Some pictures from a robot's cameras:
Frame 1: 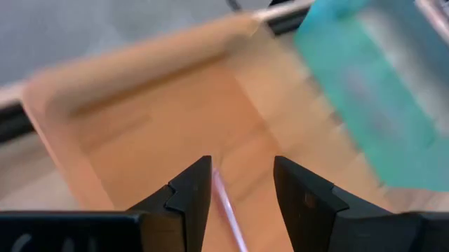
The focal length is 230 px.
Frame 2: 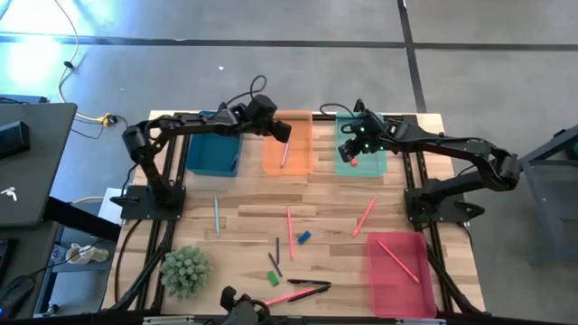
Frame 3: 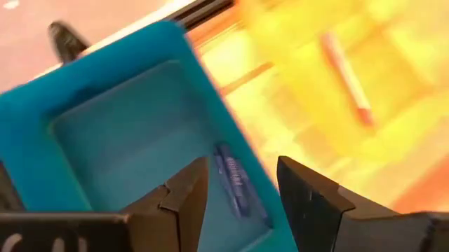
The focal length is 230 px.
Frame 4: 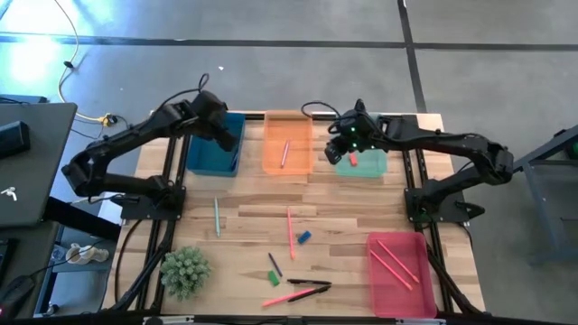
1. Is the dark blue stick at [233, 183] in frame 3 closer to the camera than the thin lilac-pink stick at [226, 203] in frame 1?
No.
